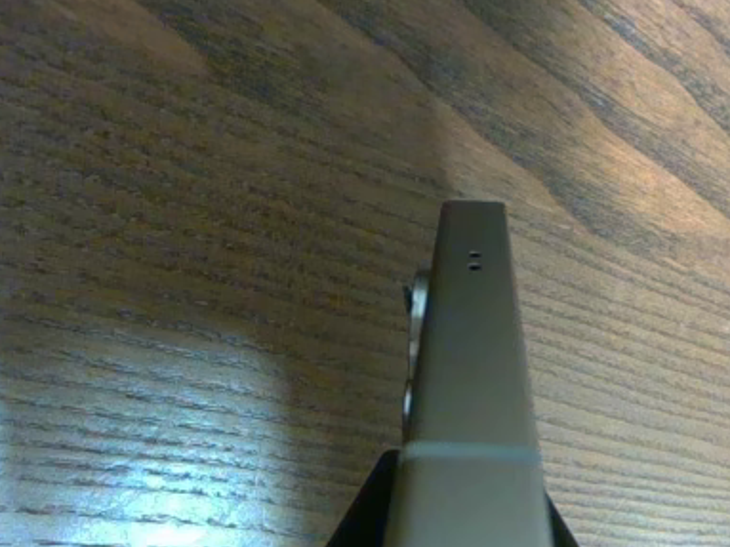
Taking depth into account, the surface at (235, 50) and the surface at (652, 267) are 97 mm apart.
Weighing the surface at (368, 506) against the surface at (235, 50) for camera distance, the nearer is the surface at (368, 506).
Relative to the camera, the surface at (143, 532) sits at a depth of 111 mm.
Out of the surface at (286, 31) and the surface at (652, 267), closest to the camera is the surface at (286, 31).
